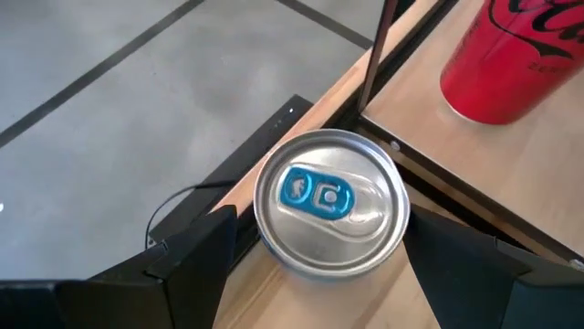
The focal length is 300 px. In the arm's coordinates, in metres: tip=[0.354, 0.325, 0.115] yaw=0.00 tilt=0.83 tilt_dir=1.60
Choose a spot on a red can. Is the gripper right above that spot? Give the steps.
Red can: at (517, 56)
Spot straight below the gripper: (321, 218)
Gap right in the picture ≈ 0.113 m
Gap up in the picture ≈ 0.095 m
Picture right, in the arm's axes = (cos(yaw), sin(yaw)) = (cos(0.00), sin(0.00)) = (1.000, 0.000)
Picture up, in the arm's axes = (-sin(yaw), cos(yaw)) = (0.000, 1.000)
Move = gap right × picture right + gap up × picture up = 0.113 × (1.000, 0.000) + 0.095 × (0.000, 1.000) = (0.113, 0.095) m
New position = tip + move = (0.354, 0.325) + (0.113, 0.095) = (0.467, 0.420) m
Length of the move = √(0.113² + 0.095²) = 0.148 m
Lined up (within 0.02 m)? 0.148 ≥ 0.02, so no
